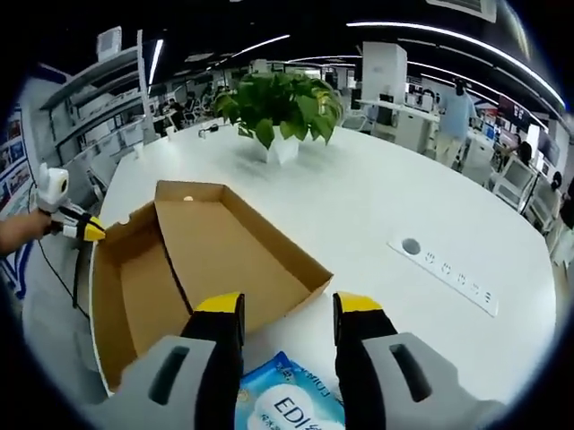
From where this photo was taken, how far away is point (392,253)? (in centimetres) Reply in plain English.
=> The depth is 28.7 centimeters.
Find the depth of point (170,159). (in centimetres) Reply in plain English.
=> It's roughly 73.3 centimeters from the lens.
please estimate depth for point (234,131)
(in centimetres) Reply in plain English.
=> About 96.7 centimeters from the camera.
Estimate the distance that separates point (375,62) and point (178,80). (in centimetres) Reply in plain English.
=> Looks like 590.7 centimeters.
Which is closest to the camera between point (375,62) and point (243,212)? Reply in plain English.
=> That's point (243,212).
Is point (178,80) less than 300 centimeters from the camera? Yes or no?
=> no
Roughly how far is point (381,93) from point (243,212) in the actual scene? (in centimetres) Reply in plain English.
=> Looks like 538.3 centimeters.
